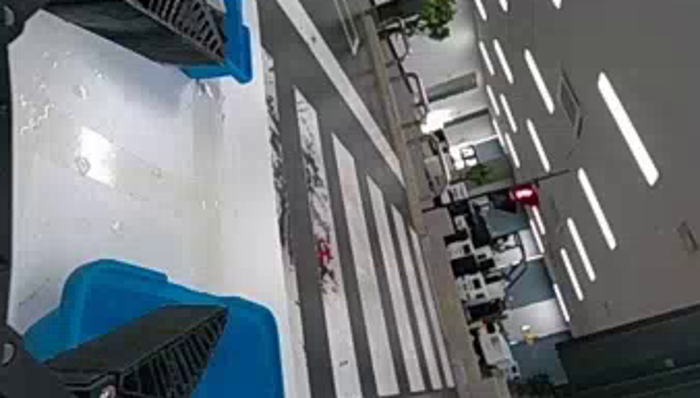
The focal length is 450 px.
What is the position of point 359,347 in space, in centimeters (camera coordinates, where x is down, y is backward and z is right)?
(100.3, -308.9, 7.0)

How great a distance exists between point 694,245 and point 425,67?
18.457ft

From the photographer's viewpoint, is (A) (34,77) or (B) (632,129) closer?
(A) (34,77)

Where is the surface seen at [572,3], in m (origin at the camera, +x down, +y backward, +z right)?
(-2.103, -4.543, 2.386)

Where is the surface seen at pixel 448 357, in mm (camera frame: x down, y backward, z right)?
(2202, -6227, 1375)

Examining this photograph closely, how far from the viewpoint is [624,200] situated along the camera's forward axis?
16.334 ft

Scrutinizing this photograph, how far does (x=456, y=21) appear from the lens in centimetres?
790.0

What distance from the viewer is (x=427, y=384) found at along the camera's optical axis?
4574mm

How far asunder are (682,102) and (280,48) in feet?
10.061

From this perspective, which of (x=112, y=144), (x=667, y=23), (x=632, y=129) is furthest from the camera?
(x=632, y=129)

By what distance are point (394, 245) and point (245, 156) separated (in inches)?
176.48

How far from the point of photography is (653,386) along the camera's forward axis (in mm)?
1297

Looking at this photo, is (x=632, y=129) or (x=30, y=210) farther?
(x=632, y=129)

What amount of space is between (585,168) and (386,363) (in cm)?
431.1

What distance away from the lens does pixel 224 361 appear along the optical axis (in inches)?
18.04

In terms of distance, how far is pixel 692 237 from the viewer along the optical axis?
142.09 inches

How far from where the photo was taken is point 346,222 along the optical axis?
371.0cm

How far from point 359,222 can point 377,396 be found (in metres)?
1.487

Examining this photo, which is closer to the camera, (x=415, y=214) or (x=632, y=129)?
(x=632, y=129)

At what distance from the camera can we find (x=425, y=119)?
8.260 meters

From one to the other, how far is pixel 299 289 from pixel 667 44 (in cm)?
310.5

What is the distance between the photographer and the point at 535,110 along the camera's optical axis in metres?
7.070

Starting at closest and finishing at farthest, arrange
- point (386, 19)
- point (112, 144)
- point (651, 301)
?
point (112, 144) → point (651, 301) → point (386, 19)
